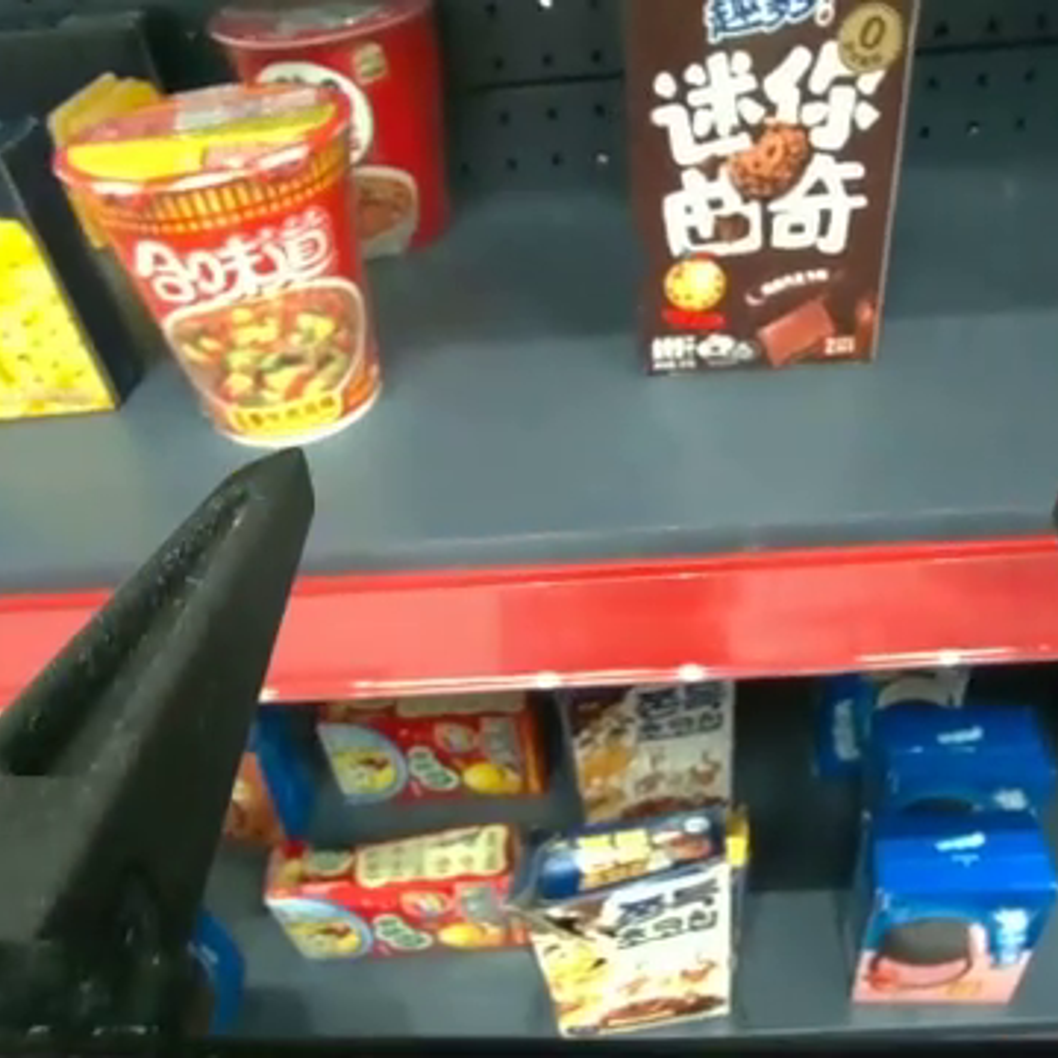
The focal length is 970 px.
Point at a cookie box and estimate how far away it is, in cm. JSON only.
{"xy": [650, 733], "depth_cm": 62.2}
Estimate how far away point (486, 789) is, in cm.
71.2
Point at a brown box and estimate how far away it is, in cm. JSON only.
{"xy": [768, 77], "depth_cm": 30.1}
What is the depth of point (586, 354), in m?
0.391
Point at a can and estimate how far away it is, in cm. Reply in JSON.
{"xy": [207, 171], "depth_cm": 28.1}
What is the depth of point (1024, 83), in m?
0.495
